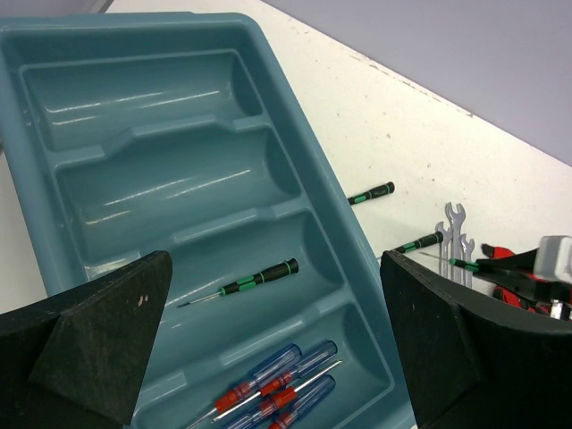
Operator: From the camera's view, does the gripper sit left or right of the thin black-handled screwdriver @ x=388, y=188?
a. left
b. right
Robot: a
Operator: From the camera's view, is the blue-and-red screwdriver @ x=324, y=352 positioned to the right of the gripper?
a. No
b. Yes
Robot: b
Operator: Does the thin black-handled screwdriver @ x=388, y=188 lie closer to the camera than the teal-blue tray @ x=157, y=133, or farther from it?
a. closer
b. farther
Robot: b
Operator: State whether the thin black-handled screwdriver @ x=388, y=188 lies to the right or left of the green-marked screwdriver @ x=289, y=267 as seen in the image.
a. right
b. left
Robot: a
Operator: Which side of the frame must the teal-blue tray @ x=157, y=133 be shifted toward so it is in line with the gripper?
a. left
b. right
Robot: b
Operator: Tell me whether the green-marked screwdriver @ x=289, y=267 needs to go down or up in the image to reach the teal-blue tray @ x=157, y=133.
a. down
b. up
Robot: b
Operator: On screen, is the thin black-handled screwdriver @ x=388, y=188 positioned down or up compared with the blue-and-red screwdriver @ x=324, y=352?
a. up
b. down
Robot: a
